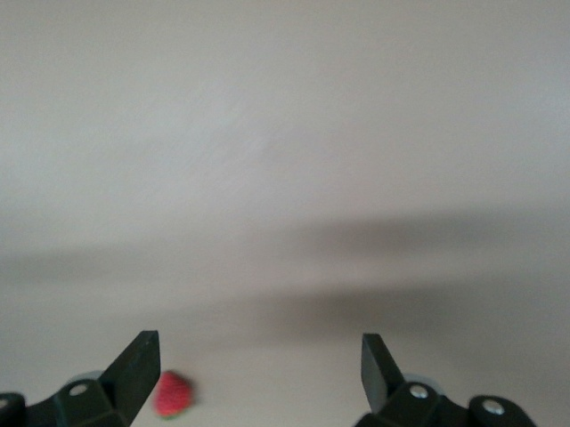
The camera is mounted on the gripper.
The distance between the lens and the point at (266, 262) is 11.4 in.
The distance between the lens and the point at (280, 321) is 11.5 in.
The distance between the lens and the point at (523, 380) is 10.8 in.
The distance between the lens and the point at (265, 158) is 11.0 in.
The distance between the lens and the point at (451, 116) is 10.3 in.
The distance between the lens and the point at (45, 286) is 12.3 in.
